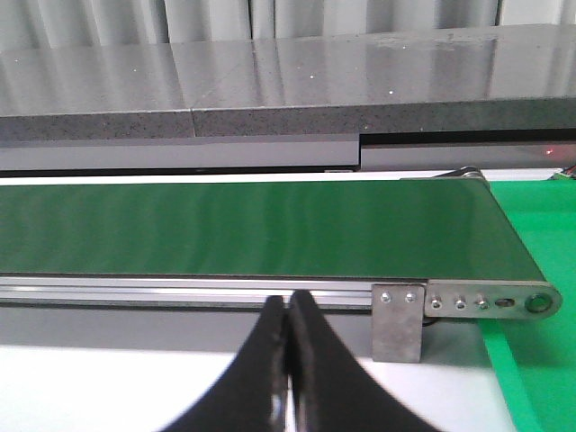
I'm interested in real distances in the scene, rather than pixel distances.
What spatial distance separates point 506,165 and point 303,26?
655 millimetres

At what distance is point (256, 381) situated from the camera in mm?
75

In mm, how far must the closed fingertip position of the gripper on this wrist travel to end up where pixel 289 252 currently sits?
210

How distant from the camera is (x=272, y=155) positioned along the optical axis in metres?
0.612

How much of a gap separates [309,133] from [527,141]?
10.92 inches

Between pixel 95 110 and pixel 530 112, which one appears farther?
pixel 95 110

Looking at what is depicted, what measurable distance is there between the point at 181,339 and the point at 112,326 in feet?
0.213

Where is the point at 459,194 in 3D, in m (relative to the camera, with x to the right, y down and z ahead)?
(0.151, -0.009, 0.386)

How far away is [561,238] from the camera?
43.9 cm

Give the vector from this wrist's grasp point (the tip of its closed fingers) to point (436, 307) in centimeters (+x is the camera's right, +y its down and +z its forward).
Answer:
(9.6, 3.4, 17.4)

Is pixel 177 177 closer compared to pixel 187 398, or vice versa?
pixel 187 398

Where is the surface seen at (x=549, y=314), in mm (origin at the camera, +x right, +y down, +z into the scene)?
(169, 69, 285)

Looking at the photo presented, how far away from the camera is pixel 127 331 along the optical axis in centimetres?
36.7

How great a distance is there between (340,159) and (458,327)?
0.309 meters

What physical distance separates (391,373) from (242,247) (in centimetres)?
13.9

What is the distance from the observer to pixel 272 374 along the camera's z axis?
0.251ft

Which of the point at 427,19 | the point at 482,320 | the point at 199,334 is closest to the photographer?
the point at 482,320

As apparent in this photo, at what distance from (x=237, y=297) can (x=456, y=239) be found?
0.541 feet

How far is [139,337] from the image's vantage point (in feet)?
1.182

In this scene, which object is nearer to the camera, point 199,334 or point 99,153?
point 199,334

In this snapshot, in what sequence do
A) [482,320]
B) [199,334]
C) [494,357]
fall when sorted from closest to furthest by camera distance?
[494,357]
[482,320]
[199,334]

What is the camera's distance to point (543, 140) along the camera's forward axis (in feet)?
1.859

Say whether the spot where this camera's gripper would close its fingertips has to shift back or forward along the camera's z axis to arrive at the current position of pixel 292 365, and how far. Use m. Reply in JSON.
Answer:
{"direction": "back", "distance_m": 0.026}

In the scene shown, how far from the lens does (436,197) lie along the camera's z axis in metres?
0.384

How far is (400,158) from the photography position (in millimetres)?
596

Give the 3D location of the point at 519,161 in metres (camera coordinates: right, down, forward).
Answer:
(0.304, -0.057, 0.579)

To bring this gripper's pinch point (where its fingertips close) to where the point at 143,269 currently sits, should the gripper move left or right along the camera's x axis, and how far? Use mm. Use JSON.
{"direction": "left", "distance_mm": 105}
